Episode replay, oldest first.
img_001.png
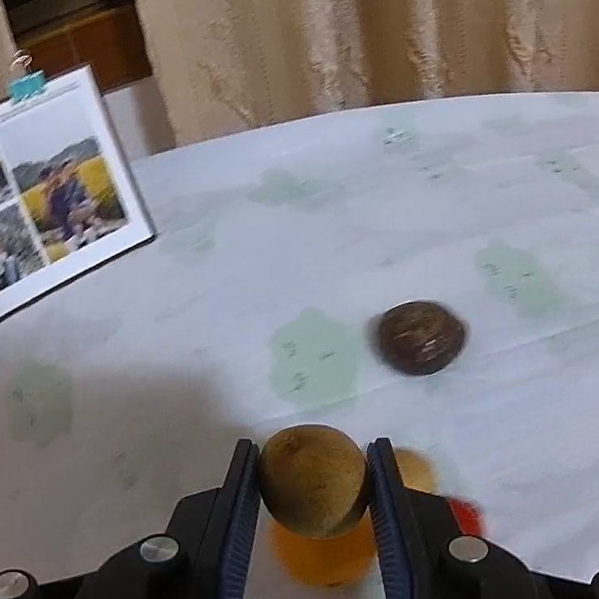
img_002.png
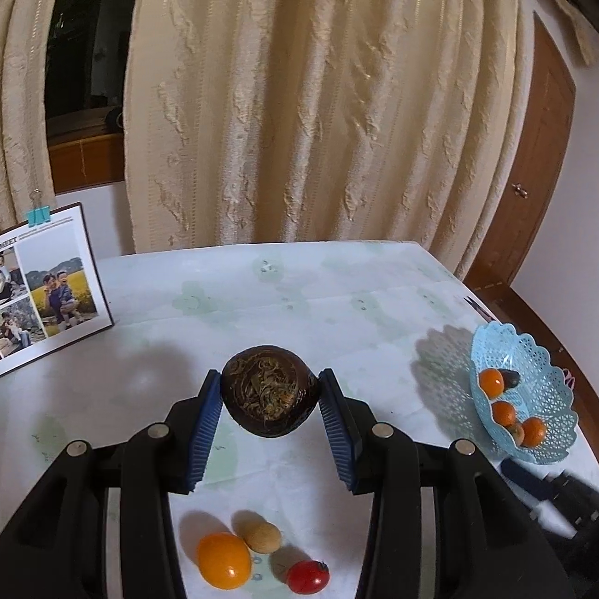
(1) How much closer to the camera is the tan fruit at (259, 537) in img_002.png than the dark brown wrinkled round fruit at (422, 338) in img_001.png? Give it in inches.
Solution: 3.0 in.
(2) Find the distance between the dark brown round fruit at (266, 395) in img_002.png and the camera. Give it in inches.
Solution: About 4.2 in.
